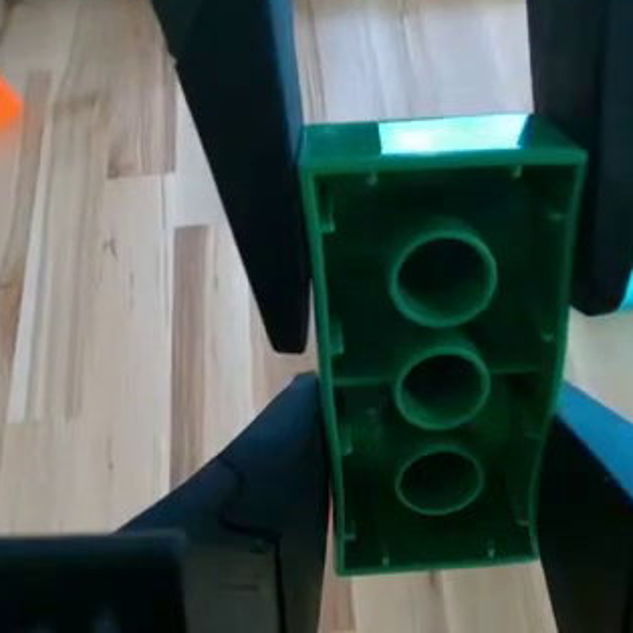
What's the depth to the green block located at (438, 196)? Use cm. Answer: 7.9 centimeters
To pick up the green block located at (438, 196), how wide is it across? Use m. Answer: 0.031 meters
